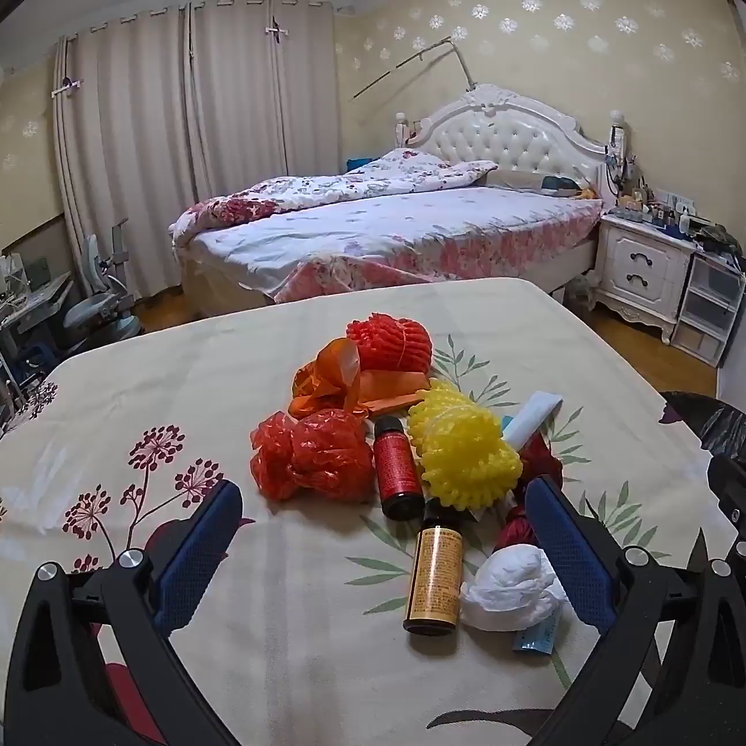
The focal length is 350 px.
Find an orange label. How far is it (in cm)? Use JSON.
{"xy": [433, 589], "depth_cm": 13.7}
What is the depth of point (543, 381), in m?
0.279
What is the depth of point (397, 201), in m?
1.262
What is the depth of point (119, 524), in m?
0.184
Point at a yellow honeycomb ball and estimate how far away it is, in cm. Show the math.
Location: (471, 467)
Edges: (421, 463), (500, 422)
Apparent span = √((500 - 421)² + (463 - 422)²) = 89 px
Actual span ≈ 4.6 cm
Depth = focal length · actual span / apparent span = 350 · 4.6 / 89 = 18.1 cm
